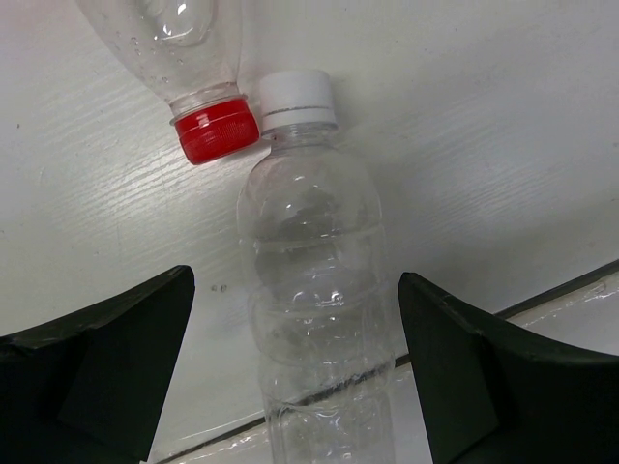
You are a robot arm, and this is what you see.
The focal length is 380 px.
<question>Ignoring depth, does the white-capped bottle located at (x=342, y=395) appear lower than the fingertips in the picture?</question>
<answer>Yes</answer>
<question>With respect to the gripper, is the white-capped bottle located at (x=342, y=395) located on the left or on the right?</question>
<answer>Right</answer>
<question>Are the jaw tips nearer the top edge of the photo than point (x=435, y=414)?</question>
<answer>Yes</answer>
